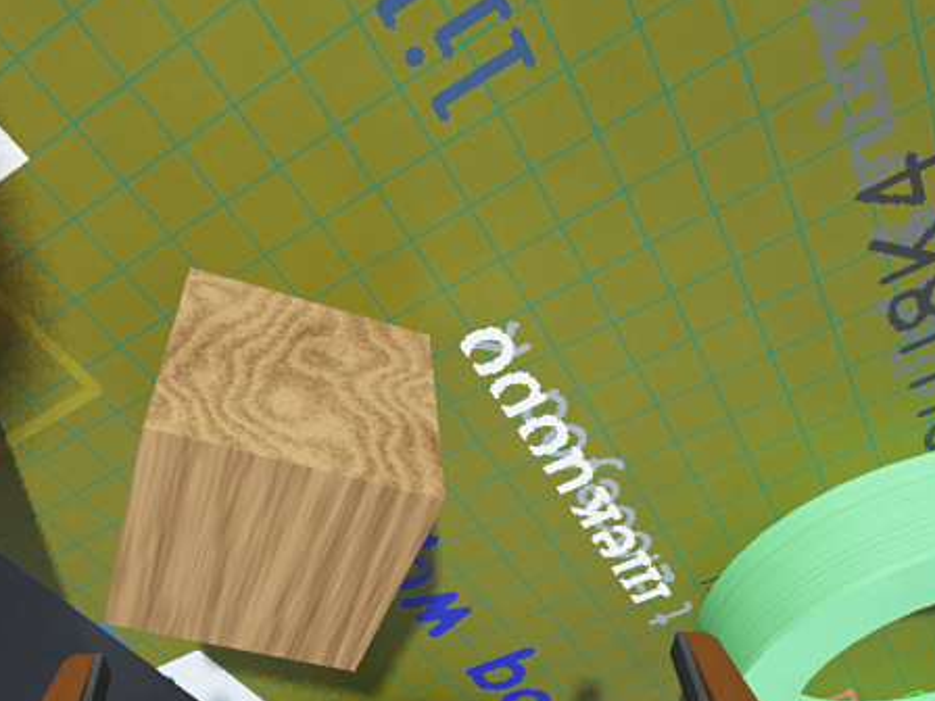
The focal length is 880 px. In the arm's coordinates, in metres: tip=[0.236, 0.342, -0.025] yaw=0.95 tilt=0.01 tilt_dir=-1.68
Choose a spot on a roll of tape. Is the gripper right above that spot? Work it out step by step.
Roll of tape: at (919, 560)
Going straight down, the gripper lands at: (388, 600)
Error right in the image ≈ 0.098 m
Error up in the image ≈ -0.016 m (as if seen from straight overhead; perspective puts the point's pixel above the landing spot)
Image right, in the arm's axes = (cos(yaw), sin(yaw)) = (cos(0.95), sin(0.95)) = (0.582, 0.813)
Image up, in the arm's axes = (-sin(yaw), cos(yaw)) = (-0.813, 0.582)
Move = error right · image right + error up · image up = 0.098 · (0.582, 0.813) + (-0.016) · (-0.813, 0.582) = (0.070, 0.070) m
Target = tip + move = (0.236, 0.342) + (0.070, 0.070) = (0.306, 0.412) m
Length of the move = √(0.070² + 0.070²) = 0.099 m
Lined up (within 0.02 m)? 0.099 ≥ 0.02, so no
